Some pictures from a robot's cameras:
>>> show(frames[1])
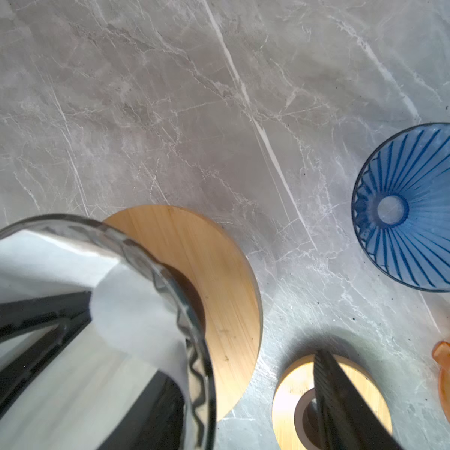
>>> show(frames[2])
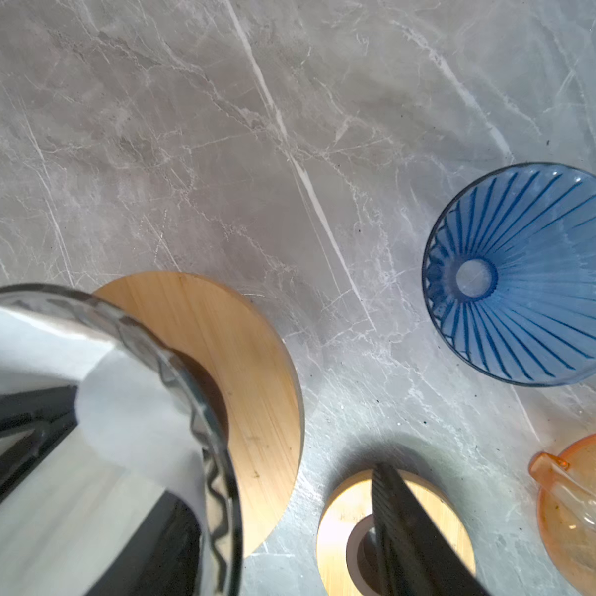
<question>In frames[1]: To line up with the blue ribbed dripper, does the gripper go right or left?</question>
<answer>right</answer>
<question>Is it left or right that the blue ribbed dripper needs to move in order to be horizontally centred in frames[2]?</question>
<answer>left</answer>
